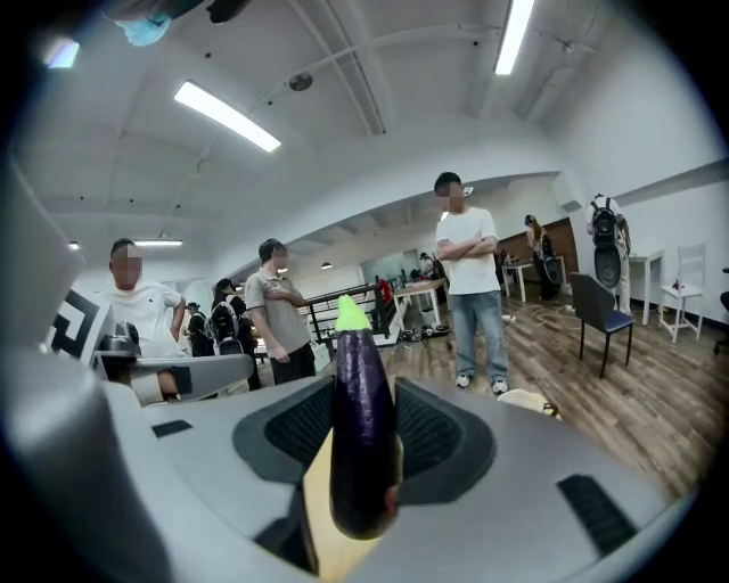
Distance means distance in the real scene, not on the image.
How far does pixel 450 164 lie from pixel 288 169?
3.002m

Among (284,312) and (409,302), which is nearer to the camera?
(284,312)

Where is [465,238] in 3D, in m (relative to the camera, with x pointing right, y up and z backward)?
(0.722, 0.401, -1.144)

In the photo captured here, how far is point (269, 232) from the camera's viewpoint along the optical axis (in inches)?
126.63

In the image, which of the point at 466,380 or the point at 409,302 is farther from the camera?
the point at 409,302

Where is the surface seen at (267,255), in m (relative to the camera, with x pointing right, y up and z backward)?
(-0.790, 0.292, -1.225)

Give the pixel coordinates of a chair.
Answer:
[598,308]

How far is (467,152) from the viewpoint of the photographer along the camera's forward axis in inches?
80.05

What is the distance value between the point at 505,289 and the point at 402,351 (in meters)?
3.682

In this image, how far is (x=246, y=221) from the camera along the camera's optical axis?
10.958 feet

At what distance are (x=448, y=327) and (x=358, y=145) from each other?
3484 millimetres

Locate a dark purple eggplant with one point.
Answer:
(361, 432)

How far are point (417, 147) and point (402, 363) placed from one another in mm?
3291

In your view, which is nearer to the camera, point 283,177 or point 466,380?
point 466,380

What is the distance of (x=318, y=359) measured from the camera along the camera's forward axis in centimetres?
243.2

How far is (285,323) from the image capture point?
1.168 metres

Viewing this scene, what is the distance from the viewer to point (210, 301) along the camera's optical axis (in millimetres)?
4037

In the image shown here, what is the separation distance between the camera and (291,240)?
10.163 feet

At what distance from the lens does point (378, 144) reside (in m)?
2.380
